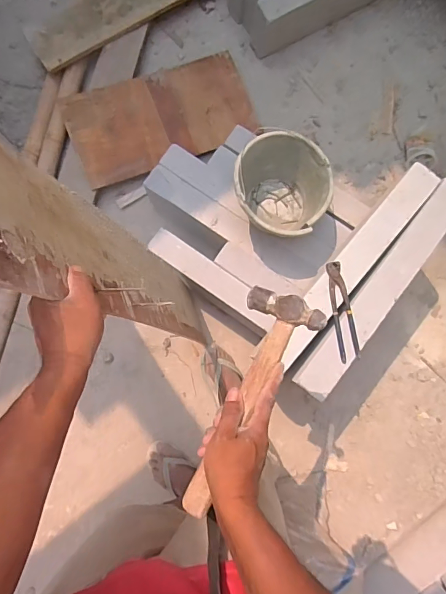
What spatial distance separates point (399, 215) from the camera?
38.19 inches

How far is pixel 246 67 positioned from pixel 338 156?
475 millimetres

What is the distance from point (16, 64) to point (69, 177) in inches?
20.01

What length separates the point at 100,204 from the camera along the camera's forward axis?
134.3cm

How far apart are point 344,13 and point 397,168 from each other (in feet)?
1.944

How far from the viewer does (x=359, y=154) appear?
1.401 metres

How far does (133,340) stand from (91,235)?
76.6 cm

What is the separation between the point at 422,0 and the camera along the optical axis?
147.6cm

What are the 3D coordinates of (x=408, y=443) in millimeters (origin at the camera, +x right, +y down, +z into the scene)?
(565, 447, 1266)

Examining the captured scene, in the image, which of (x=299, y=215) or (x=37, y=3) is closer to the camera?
(x=299, y=215)

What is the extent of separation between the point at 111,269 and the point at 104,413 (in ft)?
2.751

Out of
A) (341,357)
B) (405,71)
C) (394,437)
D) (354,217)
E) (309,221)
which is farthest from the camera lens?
(405,71)

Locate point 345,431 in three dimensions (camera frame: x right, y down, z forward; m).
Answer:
(0.374, 0.411, 1.270)

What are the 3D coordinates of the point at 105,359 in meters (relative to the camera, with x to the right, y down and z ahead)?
(-0.369, 0.199, 1.315)

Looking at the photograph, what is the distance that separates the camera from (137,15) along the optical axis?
136.7 cm

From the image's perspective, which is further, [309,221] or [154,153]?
[154,153]

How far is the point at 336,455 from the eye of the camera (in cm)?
125.7

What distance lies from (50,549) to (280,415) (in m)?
0.766

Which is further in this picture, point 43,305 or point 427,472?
point 427,472

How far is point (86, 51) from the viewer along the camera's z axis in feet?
4.487

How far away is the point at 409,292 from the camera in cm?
131.7

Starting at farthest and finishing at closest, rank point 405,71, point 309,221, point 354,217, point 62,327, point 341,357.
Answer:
point 405,71, point 354,217, point 309,221, point 341,357, point 62,327

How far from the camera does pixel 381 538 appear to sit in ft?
4.015
